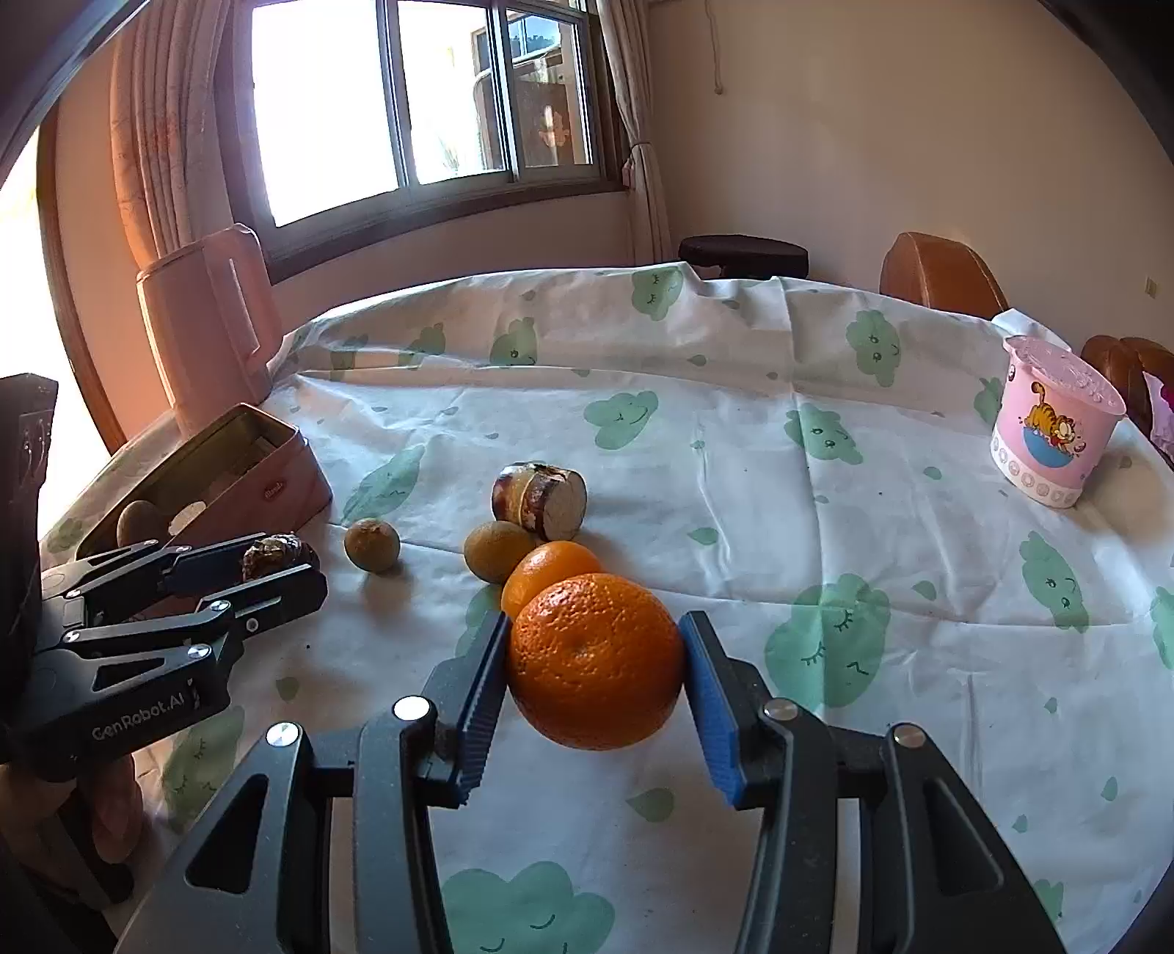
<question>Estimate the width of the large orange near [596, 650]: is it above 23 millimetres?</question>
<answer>Yes</answer>
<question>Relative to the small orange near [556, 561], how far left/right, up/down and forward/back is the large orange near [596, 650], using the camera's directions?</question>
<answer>13 millimetres right, 13 millimetres down and 54 millimetres back</answer>
